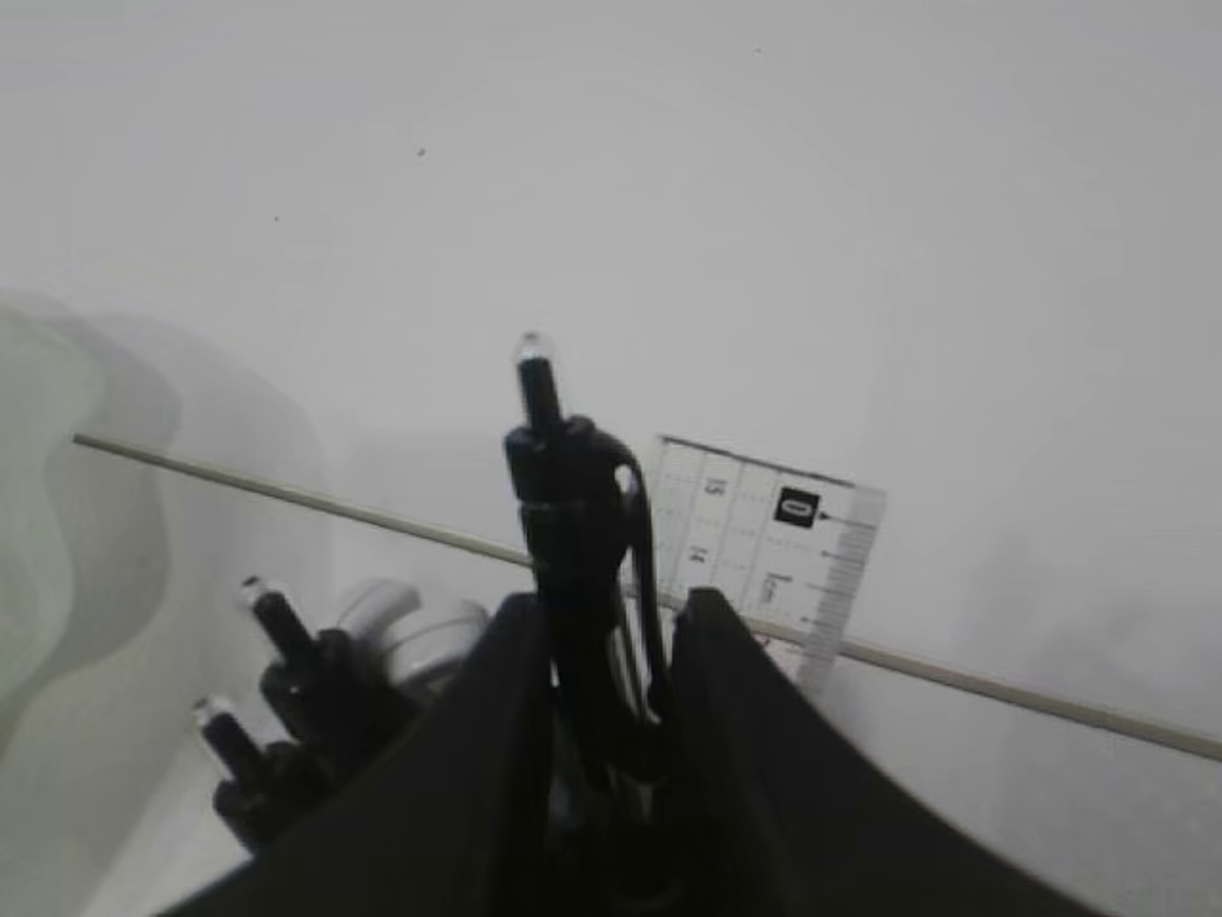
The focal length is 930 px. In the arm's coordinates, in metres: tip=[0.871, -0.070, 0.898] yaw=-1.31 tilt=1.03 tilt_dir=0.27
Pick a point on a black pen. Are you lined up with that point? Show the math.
Black pen: pixel (562, 486)
Spot straight below the gripper: (606, 618)
Error right in the image ~ -0.005 m
Error up in the image ~ 0.007 m
Image right, in the arm's axes = (cos(yaw), sin(yaw)) = (cos(-1.31), sin(-1.31)) = (0.258, -0.966)
Image up, in the arm's axes = (-sin(yaw), cos(yaw)) = (0.966, 0.258)
Move = error right * image right + error up * image up = -0.005 * (0.258, -0.966) + 0.007 * (0.966, 0.258) = (0.005, 0.007) m
Goal = tip + move = (0.871, -0.070) + (0.005, 0.007) = (0.876, -0.063) m
Distance to move = sqrt(0.005**2 + 0.007**2) = 0.009 m
Lined up (within 0.02 m)? 0.009 < 0.02, so yes
